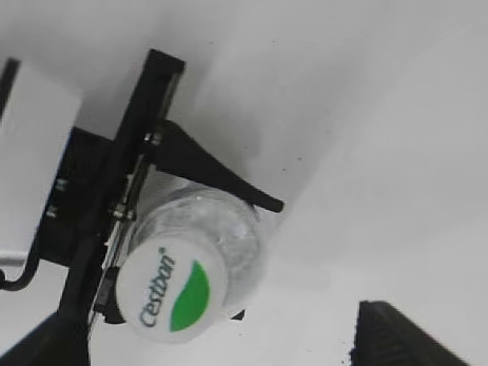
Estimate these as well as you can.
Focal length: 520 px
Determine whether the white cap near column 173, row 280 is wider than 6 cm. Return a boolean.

False

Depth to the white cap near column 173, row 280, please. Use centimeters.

14.3 cm

